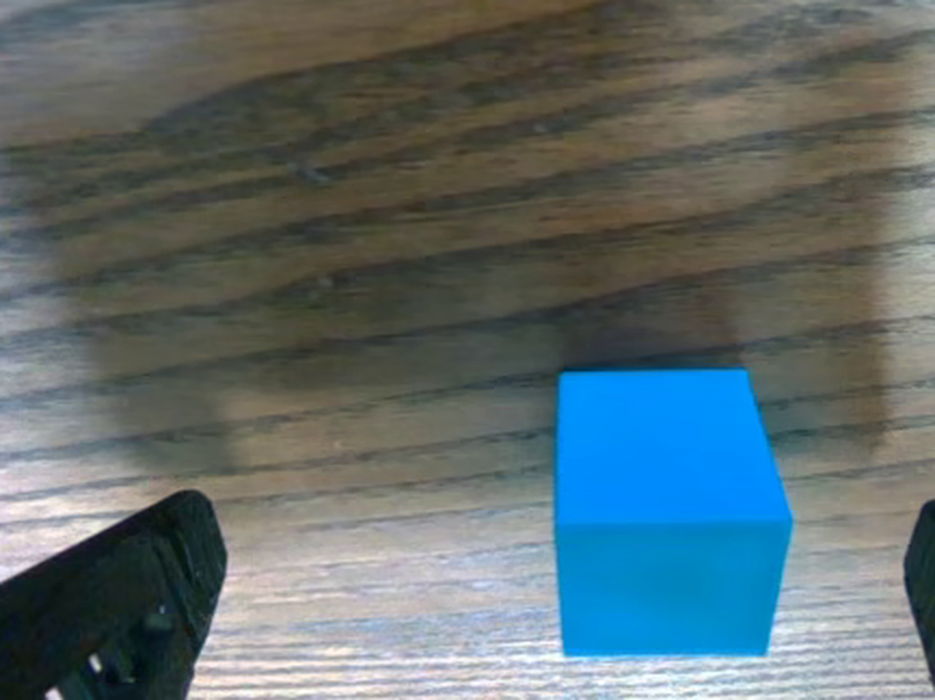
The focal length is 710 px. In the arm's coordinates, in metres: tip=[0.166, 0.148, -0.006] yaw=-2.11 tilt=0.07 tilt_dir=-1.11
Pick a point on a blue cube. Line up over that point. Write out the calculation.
Blue cube: pixel (670, 506)
Where the gripper would land: (567, 527)
Gap right in the image ≈ 0.013 m
Gap up in the image ≈ 0.018 m
Image right, in the arm's axes = (cos(yaw), sin(yaw)) = (cos(-2.11), sin(-2.11)) = (-0.513, -0.858)
Image up, in the arm's axes = (-sin(yaw), cos(yaw)) = (0.858, -0.513)
Move = gap right · image right + gap up · image up = 0.013 · (-0.513, -0.858) + 0.018 · (0.858, -0.513) = (0.009, -0.020) m
Goal = tip + move = (0.166, 0.148) + (0.009, -0.020) = (0.175, 0.128) m
Distance to move = √(0.009² + (-0.020)²) = 0.022 m
Lined up before moving (within 0.02 m)? 0.022 ≥ 0.02, so no
